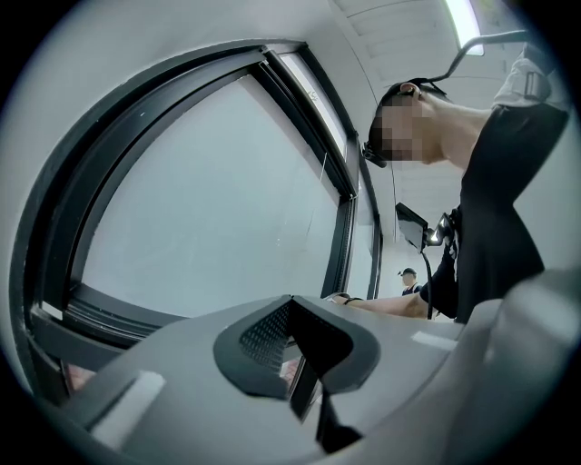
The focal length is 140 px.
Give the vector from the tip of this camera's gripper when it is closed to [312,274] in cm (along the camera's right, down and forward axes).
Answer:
(9.0, 14.4, 50.3)

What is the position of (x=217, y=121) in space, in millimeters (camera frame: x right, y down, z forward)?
(-185, -278, 262)

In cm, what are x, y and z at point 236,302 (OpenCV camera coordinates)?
(-14.3, 18.5, 32.0)

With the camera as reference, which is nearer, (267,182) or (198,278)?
(198,278)

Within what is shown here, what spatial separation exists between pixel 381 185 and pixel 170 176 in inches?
86.23

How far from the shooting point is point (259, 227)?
0.382 metres

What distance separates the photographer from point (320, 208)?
0.664 meters

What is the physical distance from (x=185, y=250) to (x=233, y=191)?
0.176m

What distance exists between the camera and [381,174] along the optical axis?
1522 mm

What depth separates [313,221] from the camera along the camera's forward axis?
0.611 m

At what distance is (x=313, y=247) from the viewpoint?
0.614 metres

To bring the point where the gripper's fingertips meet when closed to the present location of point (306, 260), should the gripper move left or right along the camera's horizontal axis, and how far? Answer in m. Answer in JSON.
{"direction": "right", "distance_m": 0.055}

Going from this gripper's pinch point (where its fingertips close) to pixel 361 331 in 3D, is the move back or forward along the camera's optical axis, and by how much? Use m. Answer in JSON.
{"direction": "back", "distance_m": 0.054}

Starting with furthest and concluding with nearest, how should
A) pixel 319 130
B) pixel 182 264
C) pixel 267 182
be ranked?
pixel 319 130 > pixel 267 182 > pixel 182 264

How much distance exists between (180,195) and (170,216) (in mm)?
46

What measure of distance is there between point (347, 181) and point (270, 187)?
51.4 centimetres

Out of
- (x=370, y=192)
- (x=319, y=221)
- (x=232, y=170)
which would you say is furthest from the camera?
(x=370, y=192)

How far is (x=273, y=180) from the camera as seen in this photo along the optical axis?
0.422 metres

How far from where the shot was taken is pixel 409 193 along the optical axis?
164.4 cm

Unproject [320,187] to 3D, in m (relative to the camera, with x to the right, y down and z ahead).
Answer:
(0.142, -0.222, 0.655)

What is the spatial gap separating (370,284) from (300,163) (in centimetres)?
227.3

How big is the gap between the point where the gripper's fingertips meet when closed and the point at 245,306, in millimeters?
48

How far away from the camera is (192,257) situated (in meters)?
0.242

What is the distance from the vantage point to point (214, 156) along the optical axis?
272 millimetres

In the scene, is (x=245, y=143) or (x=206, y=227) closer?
(x=206, y=227)

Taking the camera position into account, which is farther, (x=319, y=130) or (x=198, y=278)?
(x=319, y=130)

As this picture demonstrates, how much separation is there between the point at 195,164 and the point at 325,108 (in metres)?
1.161
